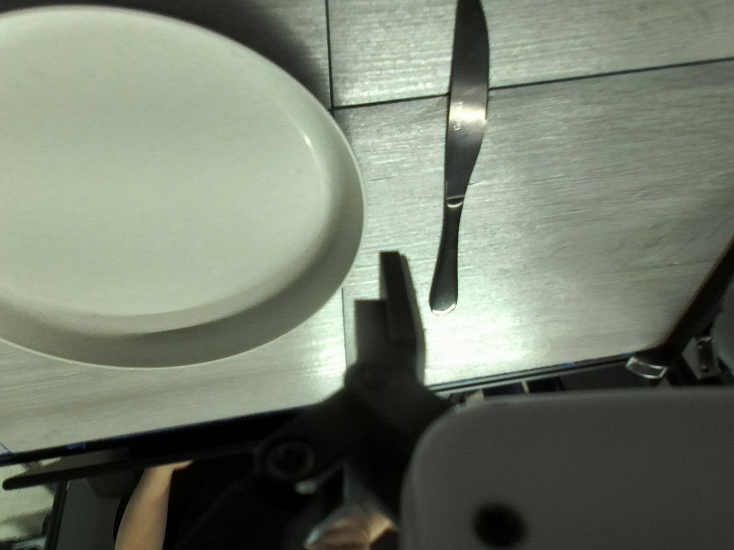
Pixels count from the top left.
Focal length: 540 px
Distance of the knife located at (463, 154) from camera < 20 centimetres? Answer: no
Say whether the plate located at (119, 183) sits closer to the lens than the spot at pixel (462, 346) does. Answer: yes
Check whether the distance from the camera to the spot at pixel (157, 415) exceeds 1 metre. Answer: no
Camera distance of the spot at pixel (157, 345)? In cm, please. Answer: about 38.7 centimetres
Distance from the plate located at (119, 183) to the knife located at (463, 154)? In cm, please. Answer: about 19.2 centimetres
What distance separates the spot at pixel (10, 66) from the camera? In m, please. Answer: about 0.230 metres
